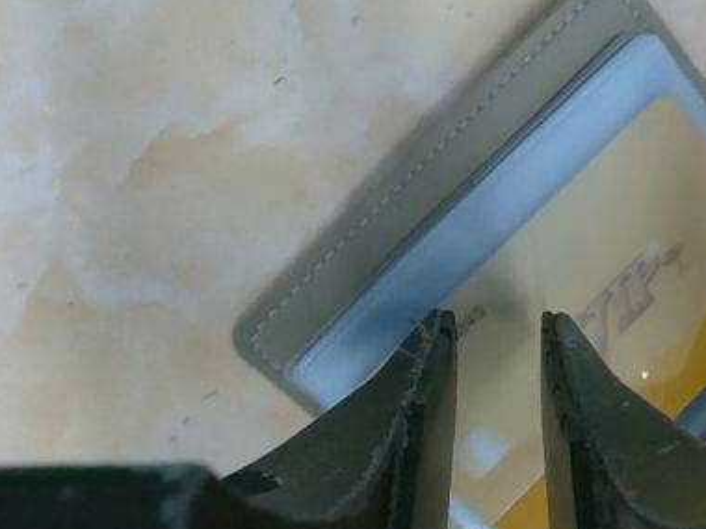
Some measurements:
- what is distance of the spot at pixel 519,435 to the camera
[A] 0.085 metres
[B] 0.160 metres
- B
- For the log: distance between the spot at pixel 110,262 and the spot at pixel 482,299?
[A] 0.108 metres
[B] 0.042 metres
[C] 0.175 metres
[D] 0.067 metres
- D
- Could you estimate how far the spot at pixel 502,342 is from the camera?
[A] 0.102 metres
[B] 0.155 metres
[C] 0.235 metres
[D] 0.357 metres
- B
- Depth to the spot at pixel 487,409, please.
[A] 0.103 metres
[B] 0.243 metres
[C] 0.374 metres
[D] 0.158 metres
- D
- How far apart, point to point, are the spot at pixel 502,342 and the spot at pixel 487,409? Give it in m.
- 0.014 metres
